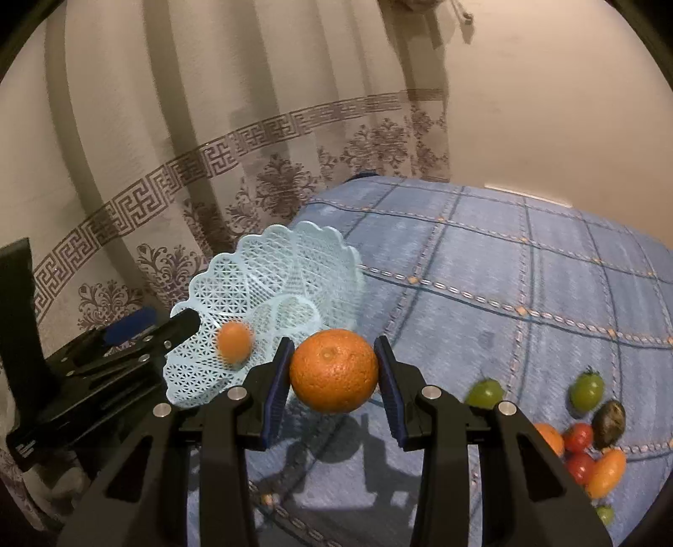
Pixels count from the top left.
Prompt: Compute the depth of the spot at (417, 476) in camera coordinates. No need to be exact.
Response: 0.14 m.

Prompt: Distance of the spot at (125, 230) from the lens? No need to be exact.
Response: The spot at (125, 230) sits about 0.23 m away.

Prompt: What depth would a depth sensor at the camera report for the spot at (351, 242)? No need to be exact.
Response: Approximately 0.35 m.

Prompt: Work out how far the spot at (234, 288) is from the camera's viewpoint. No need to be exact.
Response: The spot at (234, 288) sits about 0.28 m away.

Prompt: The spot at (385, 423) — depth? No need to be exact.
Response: Estimated at 0.17 m.

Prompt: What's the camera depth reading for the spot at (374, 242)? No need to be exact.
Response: About 0.34 m from the camera.

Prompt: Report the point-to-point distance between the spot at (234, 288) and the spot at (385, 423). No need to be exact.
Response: They're about 0.21 m apart.

